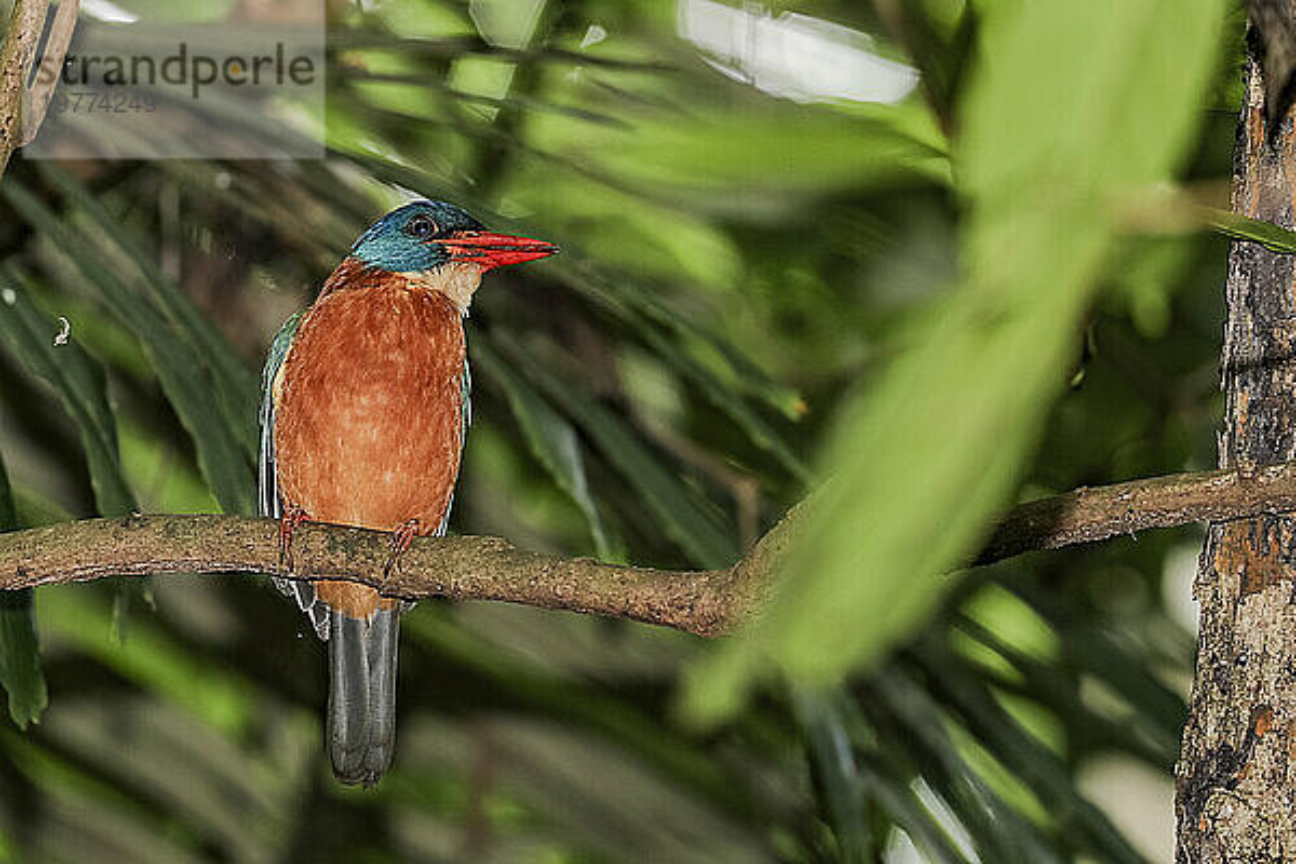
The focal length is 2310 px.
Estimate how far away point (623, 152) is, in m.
0.995
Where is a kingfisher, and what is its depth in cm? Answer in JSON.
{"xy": [374, 435], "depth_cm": 72.9}
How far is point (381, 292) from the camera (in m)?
0.741
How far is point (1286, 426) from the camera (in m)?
0.542
